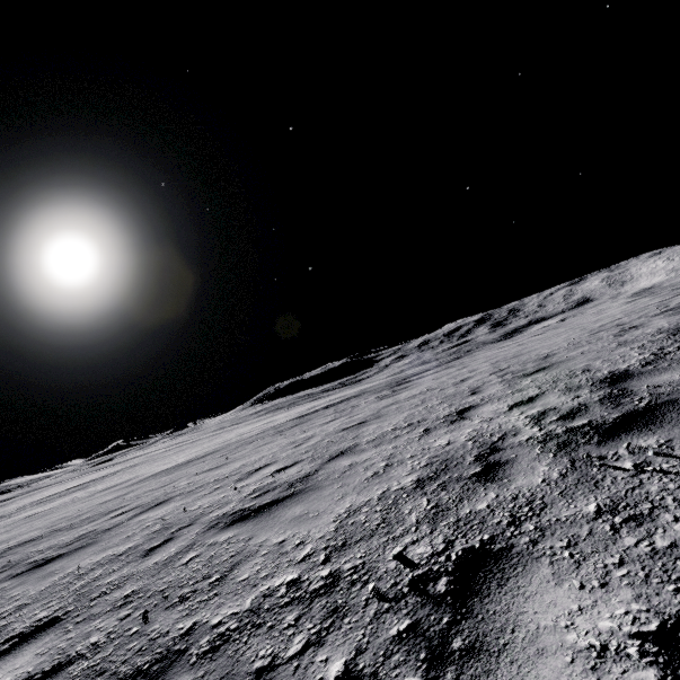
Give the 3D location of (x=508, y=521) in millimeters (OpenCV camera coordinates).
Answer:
(1144, 1243, 2419)

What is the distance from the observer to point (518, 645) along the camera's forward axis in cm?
153

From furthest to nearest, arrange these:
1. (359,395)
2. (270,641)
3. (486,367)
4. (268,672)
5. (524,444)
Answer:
(359,395) > (486,367) > (524,444) > (270,641) > (268,672)

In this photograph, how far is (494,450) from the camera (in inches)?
145

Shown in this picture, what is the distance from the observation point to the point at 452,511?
2.81m

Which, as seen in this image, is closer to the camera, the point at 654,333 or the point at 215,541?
the point at 215,541

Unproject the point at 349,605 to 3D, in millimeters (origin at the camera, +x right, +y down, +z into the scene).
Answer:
(57, 1625, 2179)

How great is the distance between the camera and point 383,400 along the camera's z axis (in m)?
11.6

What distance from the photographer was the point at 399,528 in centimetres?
285

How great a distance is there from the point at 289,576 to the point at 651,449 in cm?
289

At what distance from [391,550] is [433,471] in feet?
4.22

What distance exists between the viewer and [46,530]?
923cm

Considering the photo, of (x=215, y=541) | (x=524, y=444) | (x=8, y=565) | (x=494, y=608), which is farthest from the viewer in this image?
(x=8, y=565)

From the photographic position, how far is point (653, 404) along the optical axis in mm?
3415

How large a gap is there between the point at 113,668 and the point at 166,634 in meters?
0.33

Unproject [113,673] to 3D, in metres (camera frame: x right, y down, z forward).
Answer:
(-1.48, 2.20, 2.36)

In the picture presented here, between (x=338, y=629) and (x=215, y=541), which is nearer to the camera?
(x=338, y=629)

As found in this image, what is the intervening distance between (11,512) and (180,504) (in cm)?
2556

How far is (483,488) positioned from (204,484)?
6.51 metres

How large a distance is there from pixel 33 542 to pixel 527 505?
10384mm

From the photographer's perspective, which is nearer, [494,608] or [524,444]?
[494,608]

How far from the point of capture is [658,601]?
149 cm

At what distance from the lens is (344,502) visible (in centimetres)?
377
